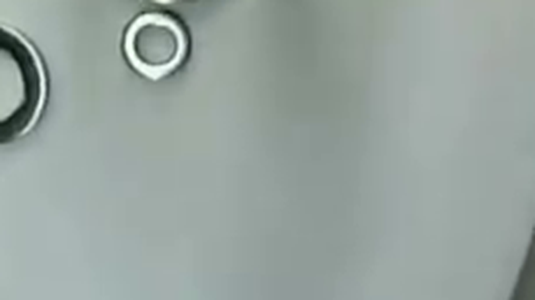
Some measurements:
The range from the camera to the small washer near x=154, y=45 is 130 mm.
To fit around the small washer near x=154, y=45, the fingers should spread 18 mm.
